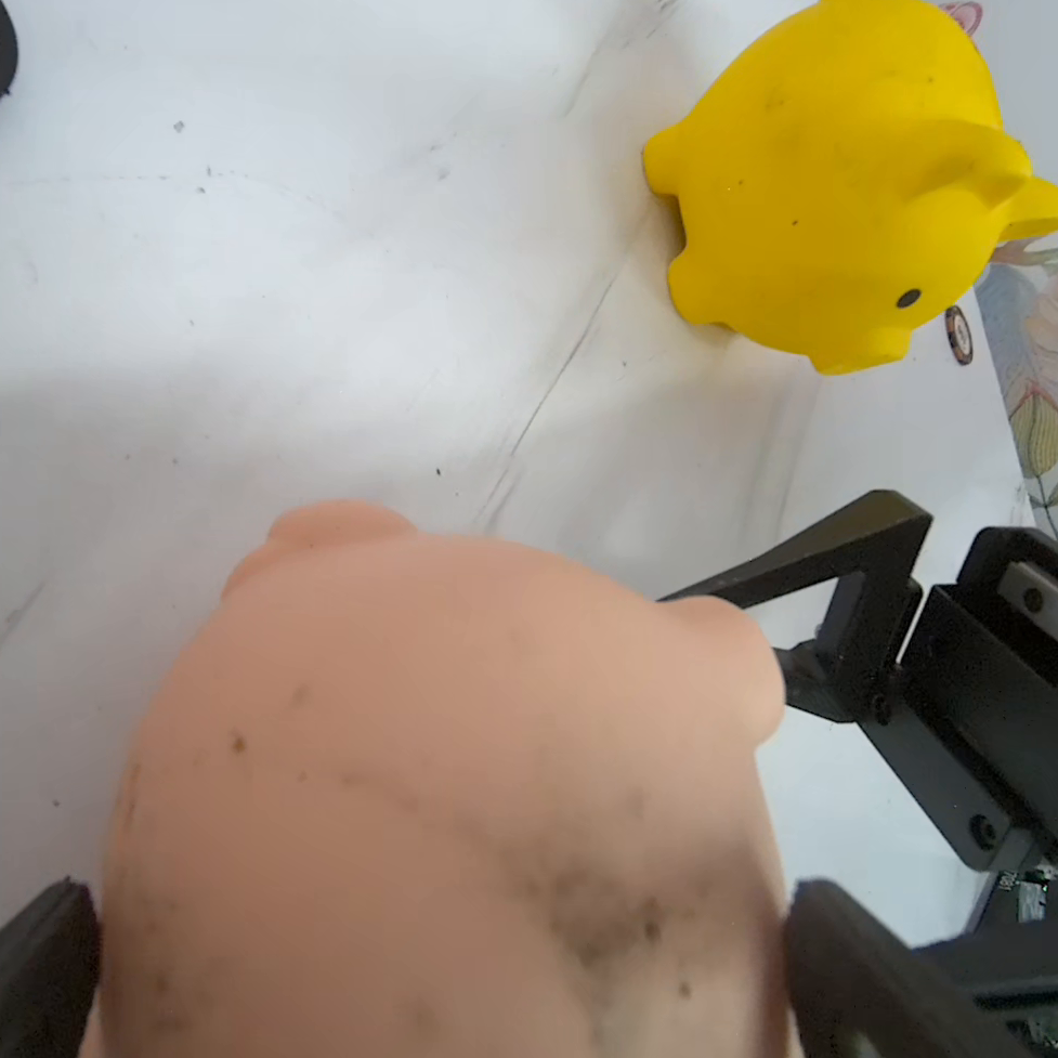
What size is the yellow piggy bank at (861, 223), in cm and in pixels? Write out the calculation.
Real size ≈ 10.5 cm
Opposite edges: (735, 62), (934, 316)
Size in the image = √((934 − 735)² + (316 − 62)²) = 323 px
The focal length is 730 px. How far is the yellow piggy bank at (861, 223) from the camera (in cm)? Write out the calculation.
Distance from the camera = focal length × real size ÷ size in the image = 730 × 10.5 ÷ 323 = 23.7 cm
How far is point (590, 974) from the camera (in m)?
0.076
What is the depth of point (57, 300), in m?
0.143
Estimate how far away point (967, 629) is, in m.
0.191
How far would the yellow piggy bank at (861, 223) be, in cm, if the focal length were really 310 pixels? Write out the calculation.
Distance from the camera = focal length × real size ÷ size in the image = 310 × 10.5 ÷ 323 = 10.1 cm
